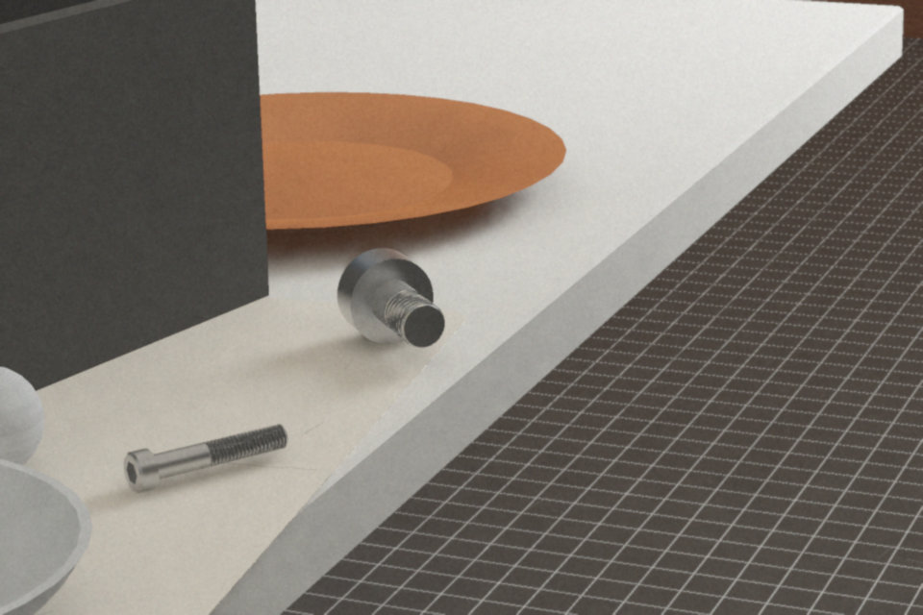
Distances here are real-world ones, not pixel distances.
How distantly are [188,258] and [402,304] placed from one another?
87 mm

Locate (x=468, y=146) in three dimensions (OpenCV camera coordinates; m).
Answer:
(0.003, -0.069, 1.094)

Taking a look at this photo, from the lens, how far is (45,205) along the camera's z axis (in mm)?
824

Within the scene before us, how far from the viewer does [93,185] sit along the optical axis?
0.841 metres

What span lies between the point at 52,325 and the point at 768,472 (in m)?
1.633

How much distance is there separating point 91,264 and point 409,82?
0.428m

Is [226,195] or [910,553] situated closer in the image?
[226,195]

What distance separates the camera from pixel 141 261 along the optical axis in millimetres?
867

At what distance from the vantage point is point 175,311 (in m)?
0.886

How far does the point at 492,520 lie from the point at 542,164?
4.239 ft

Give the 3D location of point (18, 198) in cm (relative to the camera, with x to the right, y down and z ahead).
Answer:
(-14.2, -3.5, 81.3)

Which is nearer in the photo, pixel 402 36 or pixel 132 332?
pixel 132 332

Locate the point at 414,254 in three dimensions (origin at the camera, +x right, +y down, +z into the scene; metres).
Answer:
(-0.018, -0.020, 0.974)

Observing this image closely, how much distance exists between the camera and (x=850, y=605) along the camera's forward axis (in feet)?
6.953

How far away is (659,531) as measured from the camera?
227.6 cm

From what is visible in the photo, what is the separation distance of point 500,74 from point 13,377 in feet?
1.798

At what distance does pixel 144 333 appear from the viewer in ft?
2.869

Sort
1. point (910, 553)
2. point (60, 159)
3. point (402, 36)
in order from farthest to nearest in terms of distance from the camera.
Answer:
point (910, 553) → point (402, 36) → point (60, 159)

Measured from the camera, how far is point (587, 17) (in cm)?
139.1

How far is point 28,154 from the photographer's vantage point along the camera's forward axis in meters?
0.814

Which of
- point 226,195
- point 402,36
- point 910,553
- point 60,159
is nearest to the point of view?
point 60,159

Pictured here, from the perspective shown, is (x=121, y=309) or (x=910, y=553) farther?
(x=910, y=553)

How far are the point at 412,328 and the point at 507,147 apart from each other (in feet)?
0.831
